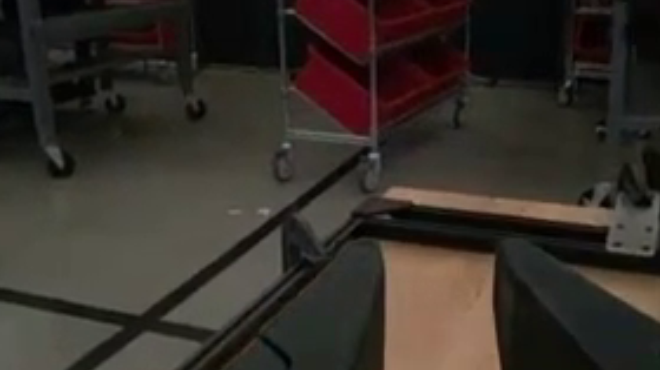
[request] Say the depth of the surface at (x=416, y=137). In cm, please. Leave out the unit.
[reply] 384.0
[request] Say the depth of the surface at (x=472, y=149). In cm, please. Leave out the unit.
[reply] 362.0
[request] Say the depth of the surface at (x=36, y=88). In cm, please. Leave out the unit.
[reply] 351.8
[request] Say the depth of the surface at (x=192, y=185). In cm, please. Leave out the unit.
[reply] 342.6
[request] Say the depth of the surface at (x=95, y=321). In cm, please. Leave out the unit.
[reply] 229.3
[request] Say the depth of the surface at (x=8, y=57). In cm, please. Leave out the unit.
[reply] 381.5
